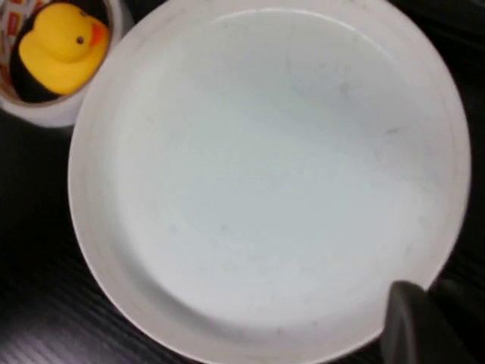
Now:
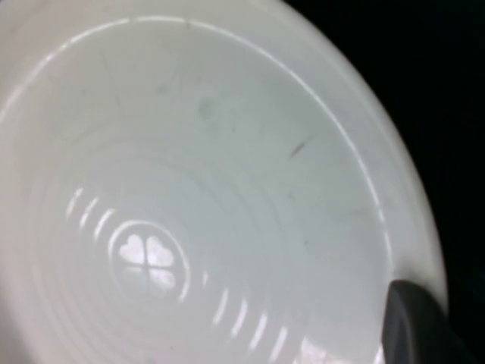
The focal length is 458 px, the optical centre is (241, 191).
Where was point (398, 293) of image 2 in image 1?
on the gripper
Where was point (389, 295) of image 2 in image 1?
on the gripper
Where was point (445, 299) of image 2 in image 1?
on the gripper
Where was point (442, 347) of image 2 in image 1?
on the gripper
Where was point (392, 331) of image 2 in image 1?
on the gripper
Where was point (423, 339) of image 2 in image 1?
on the gripper
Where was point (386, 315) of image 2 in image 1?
on the gripper
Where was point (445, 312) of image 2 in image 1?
on the gripper
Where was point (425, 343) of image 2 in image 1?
on the gripper
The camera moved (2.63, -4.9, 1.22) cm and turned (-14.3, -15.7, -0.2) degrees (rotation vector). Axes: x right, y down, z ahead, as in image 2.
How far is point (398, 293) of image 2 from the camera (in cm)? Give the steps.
In image 1: it moves with the camera, so can't triangulate
Estimated depth ≈ 10.9 cm
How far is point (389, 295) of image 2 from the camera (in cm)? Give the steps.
In image 1: it moves with the camera, so can't triangulate
Estimated depth ≈ 11.5 cm
